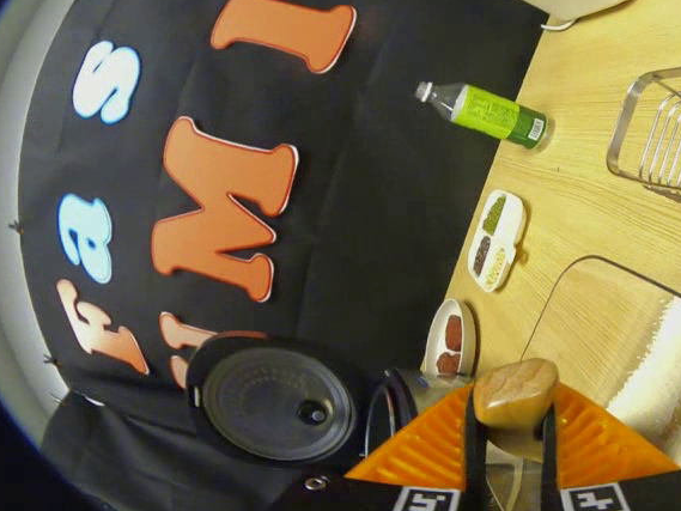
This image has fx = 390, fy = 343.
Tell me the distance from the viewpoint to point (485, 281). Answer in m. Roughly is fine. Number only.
0.57
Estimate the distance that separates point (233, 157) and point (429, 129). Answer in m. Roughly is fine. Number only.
0.41
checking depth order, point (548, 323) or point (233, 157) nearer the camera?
point (548, 323)
